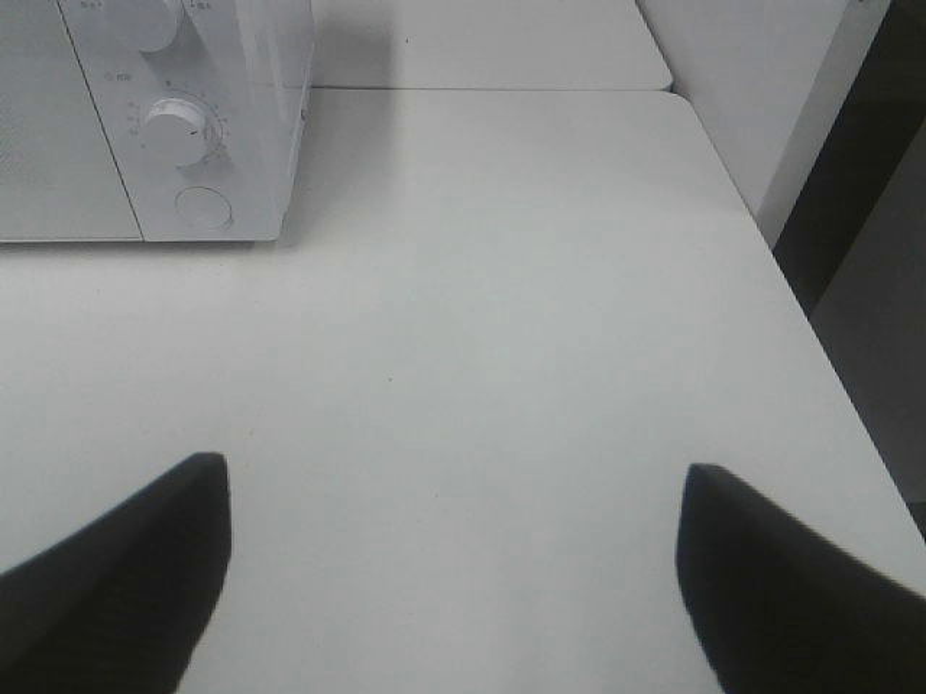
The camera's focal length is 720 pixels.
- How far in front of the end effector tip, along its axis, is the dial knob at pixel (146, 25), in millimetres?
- around 316 millimetres
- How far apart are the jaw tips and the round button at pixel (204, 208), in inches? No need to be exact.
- around 17 inches
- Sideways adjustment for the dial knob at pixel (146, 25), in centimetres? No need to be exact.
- left 16 centimetres
